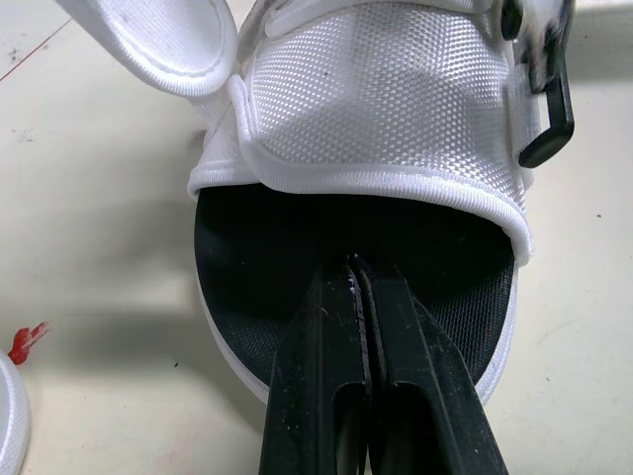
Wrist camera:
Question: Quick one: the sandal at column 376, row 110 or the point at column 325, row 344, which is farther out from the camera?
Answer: the sandal at column 376, row 110

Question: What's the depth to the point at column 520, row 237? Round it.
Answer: 0.09 m

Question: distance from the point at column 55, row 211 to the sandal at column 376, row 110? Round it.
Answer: 0.13 m

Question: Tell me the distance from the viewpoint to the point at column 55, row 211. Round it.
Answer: 0.14 m

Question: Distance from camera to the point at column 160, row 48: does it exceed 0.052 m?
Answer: yes

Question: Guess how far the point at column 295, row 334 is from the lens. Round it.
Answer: 0.07 m

